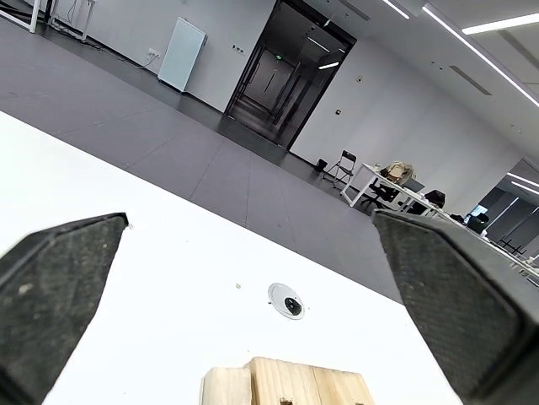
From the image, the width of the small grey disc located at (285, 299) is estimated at 6.1 cm.
